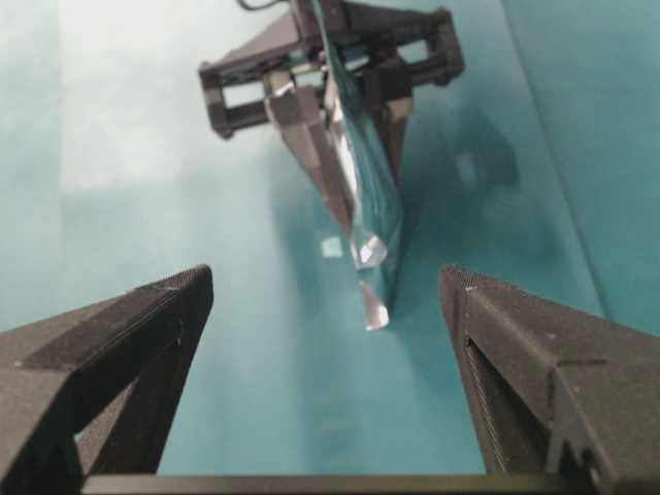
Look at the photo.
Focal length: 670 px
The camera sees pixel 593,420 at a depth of 7.7 centimetres.
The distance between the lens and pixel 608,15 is 46.2 centimetres.
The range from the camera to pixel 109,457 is 11.8 centimetres.
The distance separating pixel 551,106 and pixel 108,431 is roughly 39.7 centimetres.
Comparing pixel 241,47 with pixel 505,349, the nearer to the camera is pixel 505,349.
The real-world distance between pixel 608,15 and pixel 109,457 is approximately 46.2 centimetres.
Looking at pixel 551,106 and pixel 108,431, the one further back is pixel 551,106.
